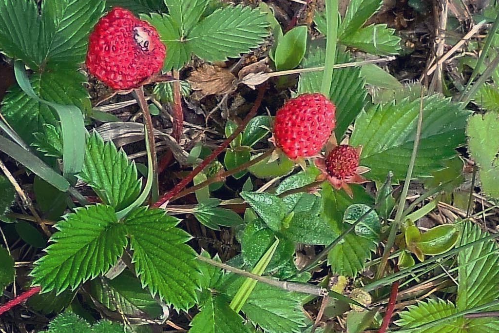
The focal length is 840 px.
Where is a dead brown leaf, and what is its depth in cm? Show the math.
Pixel: (212, 81)
Endpoints: (187, 79), (236, 82)
Apparent size = √((236 − 187)² + (82 − 79)²) = 49 px
True size ≈ 1.0 cm
Depth = focal length × true size ÷ apparent size = 840 × 1.0 ÷ 49 = 17.1 cm
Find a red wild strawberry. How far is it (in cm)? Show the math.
Pixel: (124, 50)
Endpoints: (106, 14), (140, 85)
Apparent size = √((140 − 106)² + (85 − 14)²) = 79 px
True size ≈ 1.2 cm
Depth = focal length × true size ÷ apparent size = 840 × 1.2 ÷ 79 = 12.8 cm
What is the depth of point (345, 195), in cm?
16.0
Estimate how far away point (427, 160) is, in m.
0.163
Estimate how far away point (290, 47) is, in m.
0.170
